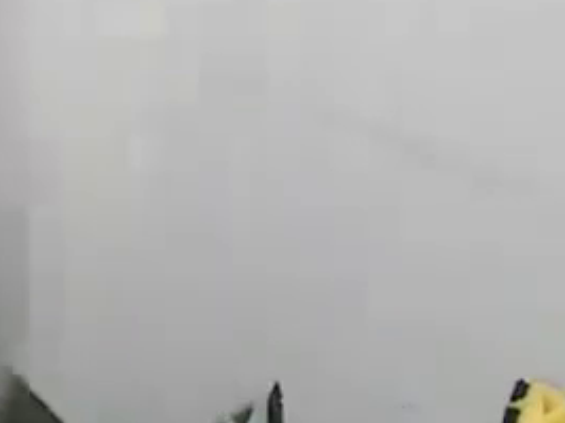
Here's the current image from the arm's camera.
Find the depth of the spot at (417, 417).

About 96.0 cm.

Need depth of the spot at (149, 286) from the camera.

About 132.2 cm.

What distance is there between the spot at (477, 70) and the spot at (13, 218)?

About 97.0 cm.

If I drew a straight line from the spot at (106, 20) to the spot at (149, 286), how long would it be?

About 38.7 cm.

the spot at (13, 218) vs the spot at (106, 20), which is further away

The spot at (13, 218).

